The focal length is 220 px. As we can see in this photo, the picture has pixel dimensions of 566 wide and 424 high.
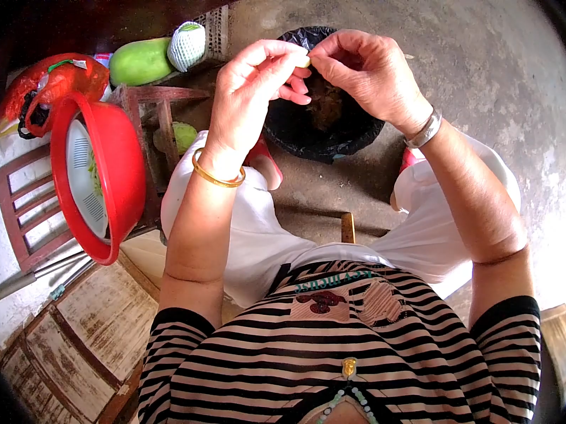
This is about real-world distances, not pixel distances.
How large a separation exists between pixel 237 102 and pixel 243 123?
20 millimetres

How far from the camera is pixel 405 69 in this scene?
136mm

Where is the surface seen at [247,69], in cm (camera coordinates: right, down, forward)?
(-3.3, -12.6, 16.1)

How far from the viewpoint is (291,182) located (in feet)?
2.498

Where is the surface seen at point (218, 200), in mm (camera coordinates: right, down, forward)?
(-70, -12, 229)

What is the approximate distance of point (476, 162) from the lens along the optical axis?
149mm

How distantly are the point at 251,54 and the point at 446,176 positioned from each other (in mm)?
221

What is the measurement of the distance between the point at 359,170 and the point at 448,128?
1.734 ft

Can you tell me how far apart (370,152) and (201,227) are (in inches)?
22.73

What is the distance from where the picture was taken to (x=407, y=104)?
0.147 metres

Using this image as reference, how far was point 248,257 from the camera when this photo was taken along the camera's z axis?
0.368m

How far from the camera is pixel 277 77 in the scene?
0.162 meters

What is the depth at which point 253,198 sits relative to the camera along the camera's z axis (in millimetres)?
409

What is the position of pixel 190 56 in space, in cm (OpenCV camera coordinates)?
(-28.3, -46.4, 48.2)

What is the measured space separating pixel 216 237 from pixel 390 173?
23.52 inches

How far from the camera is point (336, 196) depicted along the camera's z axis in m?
0.731

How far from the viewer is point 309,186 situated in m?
0.746

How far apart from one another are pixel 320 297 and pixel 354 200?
0.543m
